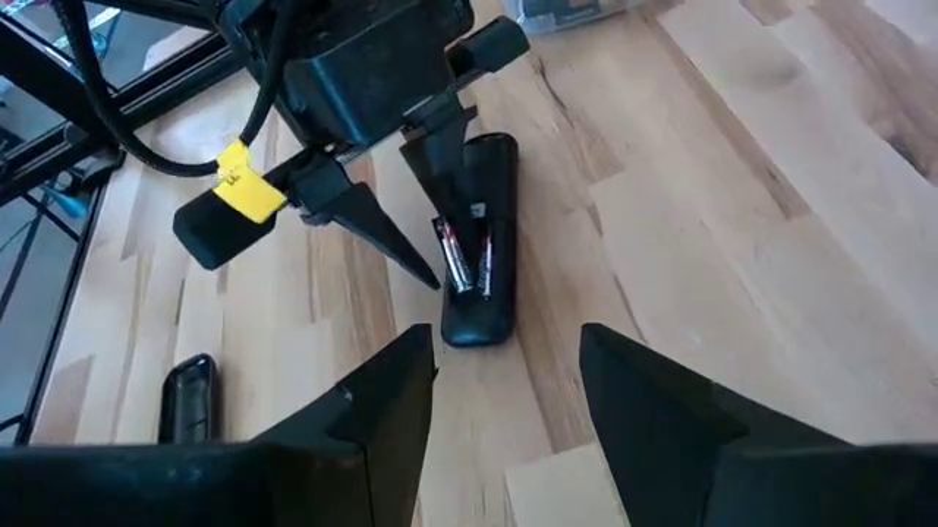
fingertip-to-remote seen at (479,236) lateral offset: left 0.3 centimetres
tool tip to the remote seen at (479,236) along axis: 15.7 centimetres
